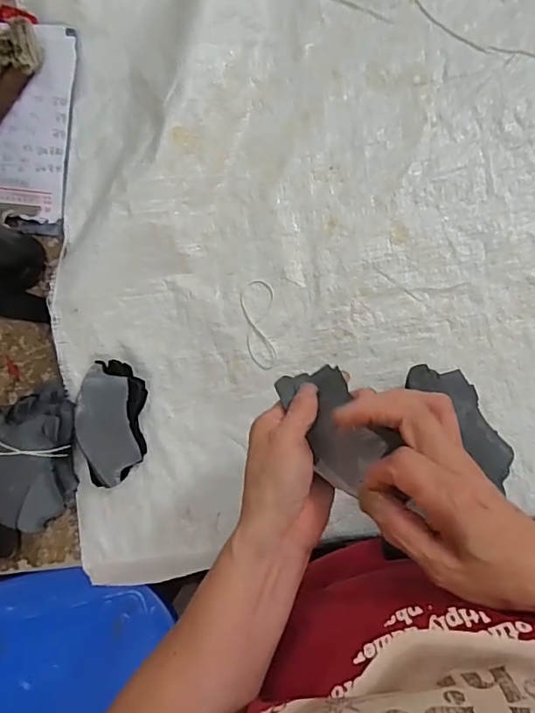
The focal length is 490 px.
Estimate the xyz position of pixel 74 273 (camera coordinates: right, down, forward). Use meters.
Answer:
(-0.204, -0.088, 0.523)

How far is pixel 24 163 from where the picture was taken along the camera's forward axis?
0.55 meters

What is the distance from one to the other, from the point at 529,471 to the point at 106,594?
0.66 metres

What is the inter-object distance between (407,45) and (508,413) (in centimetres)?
39.0

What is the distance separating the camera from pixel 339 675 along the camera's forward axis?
251 millimetres

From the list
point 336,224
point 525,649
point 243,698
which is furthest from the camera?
point 336,224

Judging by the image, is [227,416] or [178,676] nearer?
[178,676]

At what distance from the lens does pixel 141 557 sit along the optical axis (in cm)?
52.8

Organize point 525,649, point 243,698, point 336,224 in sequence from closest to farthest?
1. point 525,649
2. point 243,698
3. point 336,224

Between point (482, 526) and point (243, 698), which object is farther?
point (243, 698)

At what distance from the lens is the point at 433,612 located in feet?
0.88

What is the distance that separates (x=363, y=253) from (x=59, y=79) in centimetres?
38.7

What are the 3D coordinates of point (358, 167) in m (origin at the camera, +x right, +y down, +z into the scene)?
(0.095, -0.197, 0.514)

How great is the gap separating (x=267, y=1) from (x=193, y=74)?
0.12m

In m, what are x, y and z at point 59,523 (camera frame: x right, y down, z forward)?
(-0.227, 0.182, 0.538)

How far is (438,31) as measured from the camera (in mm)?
509

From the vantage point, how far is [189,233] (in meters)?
0.53

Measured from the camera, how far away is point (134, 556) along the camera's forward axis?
20.77 inches

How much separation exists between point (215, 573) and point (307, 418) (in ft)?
0.37

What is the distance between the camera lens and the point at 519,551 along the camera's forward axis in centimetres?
24.8

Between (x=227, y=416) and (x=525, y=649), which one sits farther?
(x=227, y=416)

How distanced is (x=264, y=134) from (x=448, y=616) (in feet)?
1.54

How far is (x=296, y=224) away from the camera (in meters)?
0.52
